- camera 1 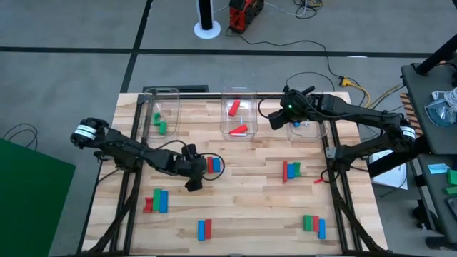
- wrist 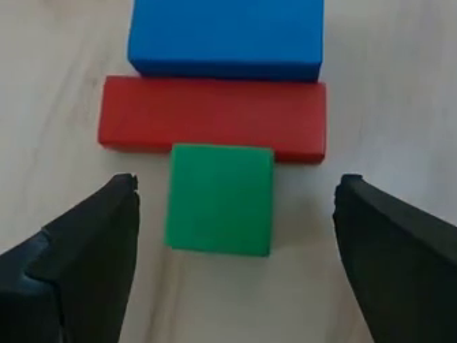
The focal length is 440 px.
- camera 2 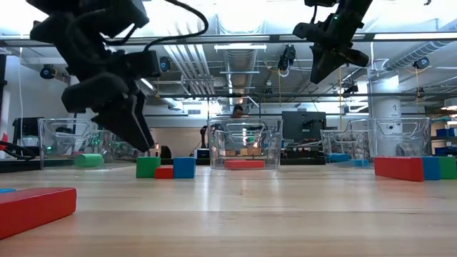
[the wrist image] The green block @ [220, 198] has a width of 2.9 cm.
